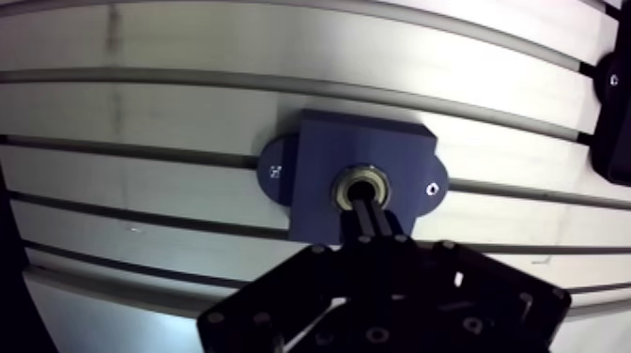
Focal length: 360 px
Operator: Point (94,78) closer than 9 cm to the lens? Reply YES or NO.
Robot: NO
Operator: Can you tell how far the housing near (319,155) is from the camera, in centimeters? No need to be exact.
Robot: 19 cm
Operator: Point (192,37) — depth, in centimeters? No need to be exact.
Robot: 19 cm
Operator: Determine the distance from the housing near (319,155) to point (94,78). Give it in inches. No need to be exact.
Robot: 6 in
